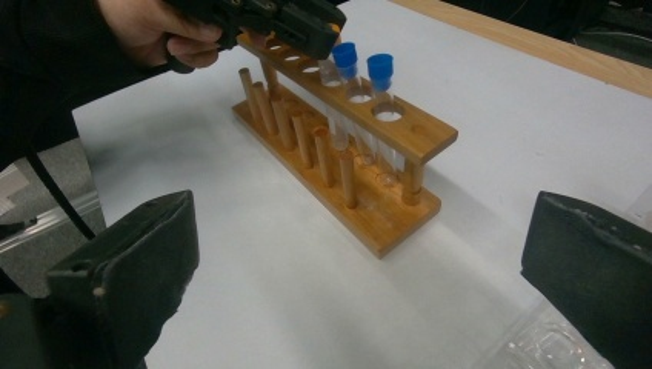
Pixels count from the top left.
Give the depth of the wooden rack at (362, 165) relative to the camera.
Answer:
approximately 29.6 centimetres
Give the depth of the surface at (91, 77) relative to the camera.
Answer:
approximately 29.1 centimetres
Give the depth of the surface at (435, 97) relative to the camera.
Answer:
approximately 37.6 centimetres
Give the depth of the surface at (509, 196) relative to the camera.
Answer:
approximately 27.7 centimetres
